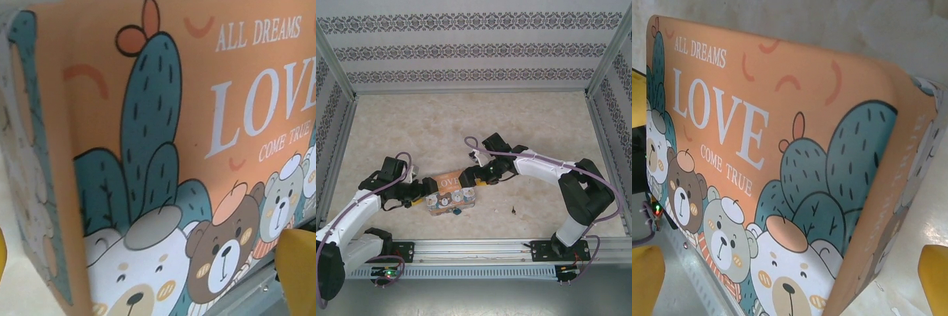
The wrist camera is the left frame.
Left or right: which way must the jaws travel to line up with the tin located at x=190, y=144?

right

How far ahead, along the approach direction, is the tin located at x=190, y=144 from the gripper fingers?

Still 1.1 cm.

